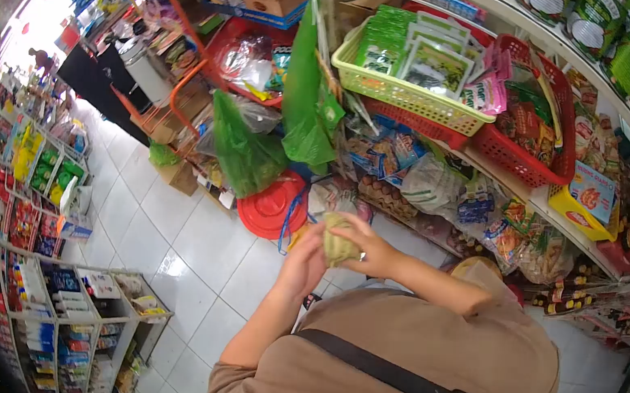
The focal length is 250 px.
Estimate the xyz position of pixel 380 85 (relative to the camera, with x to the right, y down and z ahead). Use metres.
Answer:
(0.116, -0.201, 0.408)

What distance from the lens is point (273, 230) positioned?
1.133m

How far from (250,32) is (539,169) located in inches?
43.21

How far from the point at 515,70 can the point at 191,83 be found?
1.092 metres

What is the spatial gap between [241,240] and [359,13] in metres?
1.373

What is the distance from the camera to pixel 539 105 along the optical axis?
1.313ft

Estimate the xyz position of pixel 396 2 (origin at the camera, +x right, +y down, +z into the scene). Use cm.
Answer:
(24.4, -60.1, 56.8)

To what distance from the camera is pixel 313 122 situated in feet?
2.058

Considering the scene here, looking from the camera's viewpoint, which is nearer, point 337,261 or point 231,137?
point 337,261

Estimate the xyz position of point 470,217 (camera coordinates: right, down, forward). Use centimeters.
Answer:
(52.9, 8.6, 73.7)

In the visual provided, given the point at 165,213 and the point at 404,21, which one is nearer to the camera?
the point at 404,21

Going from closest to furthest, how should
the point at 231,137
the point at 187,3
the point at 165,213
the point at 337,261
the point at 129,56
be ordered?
the point at 337,261, the point at 129,56, the point at 231,137, the point at 187,3, the point at 165,213

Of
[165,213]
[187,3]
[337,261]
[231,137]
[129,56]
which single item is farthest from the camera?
[165,213]

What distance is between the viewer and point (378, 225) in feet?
4.871

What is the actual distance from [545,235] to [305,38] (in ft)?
3.668

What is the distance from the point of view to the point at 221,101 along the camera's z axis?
2.288 ft

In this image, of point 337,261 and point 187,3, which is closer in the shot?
point 337,261

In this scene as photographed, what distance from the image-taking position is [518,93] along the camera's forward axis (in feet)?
1.393

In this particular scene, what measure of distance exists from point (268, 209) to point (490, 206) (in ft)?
3.018

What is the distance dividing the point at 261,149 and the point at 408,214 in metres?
0.748

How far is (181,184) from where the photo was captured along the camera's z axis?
1.450 m

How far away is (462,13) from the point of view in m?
1.182

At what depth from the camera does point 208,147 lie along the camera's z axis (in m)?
0.780
